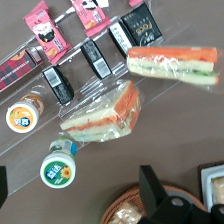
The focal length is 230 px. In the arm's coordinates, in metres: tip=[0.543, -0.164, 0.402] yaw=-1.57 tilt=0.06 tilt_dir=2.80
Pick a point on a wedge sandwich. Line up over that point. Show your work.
Wedge sandwich: pixel (101, 112)
Spot straight below the gripper: (89, 82)
Gap right in the image ≈ 0.023 m
Gap up in the image ≈ -0.012 m
Image right, in the arm's axes = (cos(yaw), sin(yaw)) = (cos(-1.57), sin(-1.57)) = (0.001, -1.000)
Image up, in the arm's axes = (-sin(yaw), cos(yaw)) = (1.000, 0.001)
Move = gap right × image right + gap up × image up = 0.023 × (0.001, -1.000) + (-0.012) × (1.000, 0.001) = (-0.012, -0.023) m
Target = tip + move = (0.543, -0.164) + (-0.012, -0.023) = (0.531, -0.187) m
Distance to move = √((-0.012)² + (-0.023)²) = 0.026 m
Lined up before moving (within 0.02 m)? 0.026 ≥ 0.02, so no
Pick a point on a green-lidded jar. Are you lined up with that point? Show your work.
Green-lidded jar: pixel (58, 167)
Spot straight below the gripper: (89, 82)
Gap right in the image ≈ -0.045 m
Gap up in the image ≈ -0.101 m
Image right, in the arm's axes = (cos(yaw), sin(yaw)) = (cos(-1.57), sin(-1.57)) = (0.001, -1.000)
Image up, in the arm's axes = (-sin(yaw), cos(yaw)) = (1.000, 0.001)
Move = gap right × image right + gap up × image up = -0.045 × (0.001, -1.000) + (-0.101) × (1.000, 0.001) = (-0.101, 0.045) m
Target = tip + move = (0.543, -0.164) + (-0.101, 0.045) = (0.442, -0.119) m
Distance to move = √((-0.101)² + 0.045²) = 0.111 m
Lined up (within 0.02 m)? 0.111 ≥ 0.02, so no
